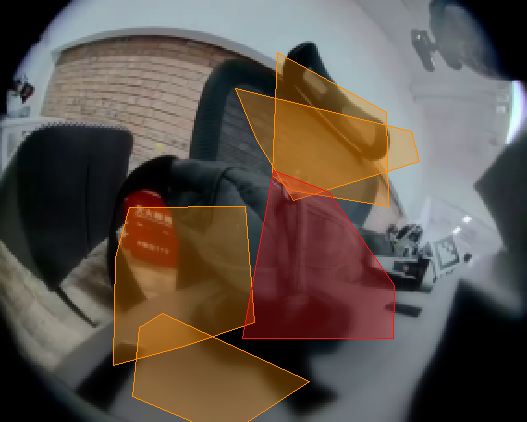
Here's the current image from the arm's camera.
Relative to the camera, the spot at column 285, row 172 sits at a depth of 0.227 meters.
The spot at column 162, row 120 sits 0.515 meters from the camera.
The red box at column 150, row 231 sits 0.578 meters from the camera.
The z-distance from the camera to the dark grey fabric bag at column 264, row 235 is 0.082 meters.
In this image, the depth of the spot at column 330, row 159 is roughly 0.253 meters.
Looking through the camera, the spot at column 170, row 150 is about 0.601 meters away.
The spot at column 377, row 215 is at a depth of 1.406 meters.
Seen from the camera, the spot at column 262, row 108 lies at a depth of 0.176 meters.
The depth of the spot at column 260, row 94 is 0.164 meters.
